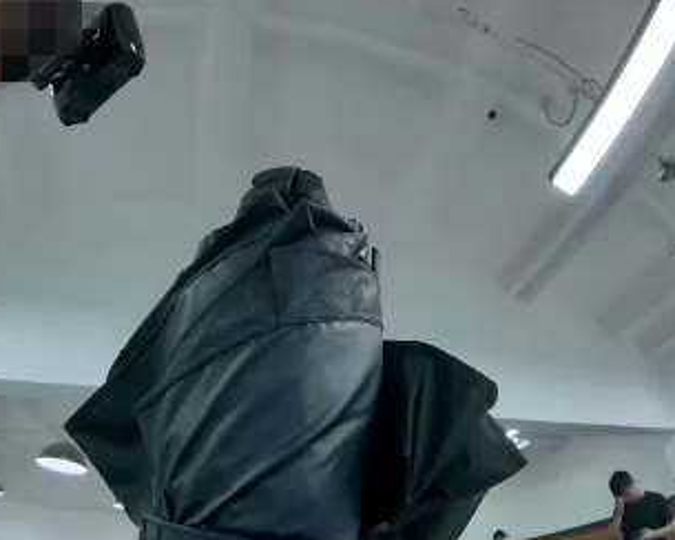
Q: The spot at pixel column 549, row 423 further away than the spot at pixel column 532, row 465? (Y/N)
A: N.
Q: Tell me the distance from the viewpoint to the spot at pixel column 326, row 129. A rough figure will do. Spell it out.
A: Seven feet.
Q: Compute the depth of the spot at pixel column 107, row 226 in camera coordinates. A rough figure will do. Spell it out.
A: Seven feet.
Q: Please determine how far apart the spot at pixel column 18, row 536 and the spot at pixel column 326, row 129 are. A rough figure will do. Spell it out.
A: Twenty-five feet.
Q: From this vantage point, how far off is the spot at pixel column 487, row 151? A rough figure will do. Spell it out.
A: Eight feet.
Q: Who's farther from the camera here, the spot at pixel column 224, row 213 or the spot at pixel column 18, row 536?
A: The spot at pixel column 18, row 536.
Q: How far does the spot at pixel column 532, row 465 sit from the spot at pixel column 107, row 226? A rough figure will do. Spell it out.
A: Twenty-one feet.
